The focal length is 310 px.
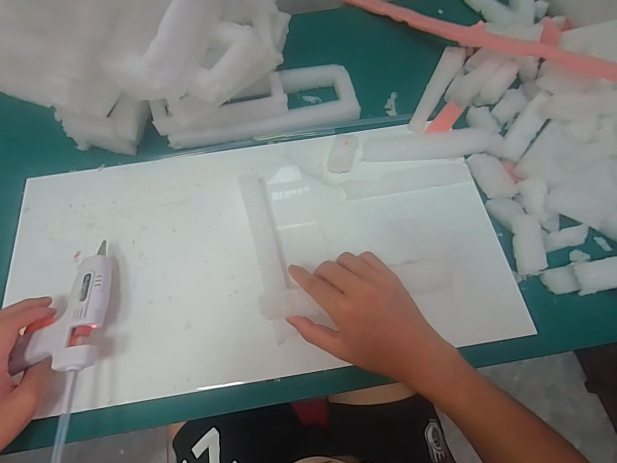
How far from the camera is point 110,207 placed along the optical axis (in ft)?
1.324

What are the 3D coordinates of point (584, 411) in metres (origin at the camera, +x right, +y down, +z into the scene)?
(0.845, 0.553, 1.002)

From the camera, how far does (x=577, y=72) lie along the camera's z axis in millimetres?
407

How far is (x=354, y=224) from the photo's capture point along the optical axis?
39.8 centimetres

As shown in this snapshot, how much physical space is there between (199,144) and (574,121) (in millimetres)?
498

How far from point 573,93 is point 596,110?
0.116 ft

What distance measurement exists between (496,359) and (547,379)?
95.8 centimetres

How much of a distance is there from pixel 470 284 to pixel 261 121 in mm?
343

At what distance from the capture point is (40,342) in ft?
0.994

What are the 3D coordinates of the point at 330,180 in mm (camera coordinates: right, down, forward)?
(28, -69, 422)

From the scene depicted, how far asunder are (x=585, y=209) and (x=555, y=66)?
0.193 m

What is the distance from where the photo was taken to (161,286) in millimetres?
368

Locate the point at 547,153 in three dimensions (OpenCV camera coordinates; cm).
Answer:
(30.1, -9.9, 40.6)

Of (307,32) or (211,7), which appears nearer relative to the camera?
(211,7)

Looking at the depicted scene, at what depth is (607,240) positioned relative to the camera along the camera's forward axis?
0.400 m

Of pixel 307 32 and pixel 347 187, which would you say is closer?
pixel 347 187

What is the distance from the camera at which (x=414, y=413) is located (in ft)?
1.465

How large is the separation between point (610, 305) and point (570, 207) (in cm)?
11.7

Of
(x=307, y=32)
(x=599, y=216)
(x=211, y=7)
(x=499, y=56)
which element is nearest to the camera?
(x=211, y=7)

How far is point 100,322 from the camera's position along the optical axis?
12.58 inches

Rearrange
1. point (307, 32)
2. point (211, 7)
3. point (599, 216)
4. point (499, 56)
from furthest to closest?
1. point (307, 32)
2. point (499, 56)
3. point (599, 216)
4. point (211, 7)

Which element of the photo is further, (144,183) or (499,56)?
(499,56)

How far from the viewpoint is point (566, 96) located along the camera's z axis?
1.366 ft
